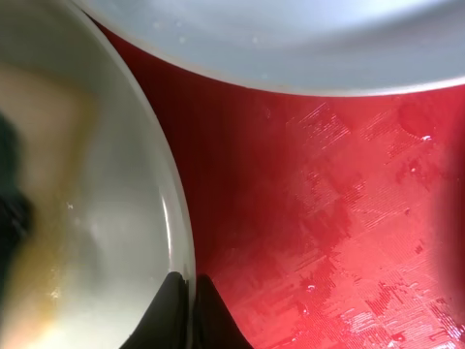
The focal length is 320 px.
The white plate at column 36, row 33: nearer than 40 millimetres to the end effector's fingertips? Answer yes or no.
No
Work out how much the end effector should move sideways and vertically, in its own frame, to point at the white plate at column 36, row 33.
Left 45 millimetres and up 70 millimetres
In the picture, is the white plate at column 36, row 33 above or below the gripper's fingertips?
Above
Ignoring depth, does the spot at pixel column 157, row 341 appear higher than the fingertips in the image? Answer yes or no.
No
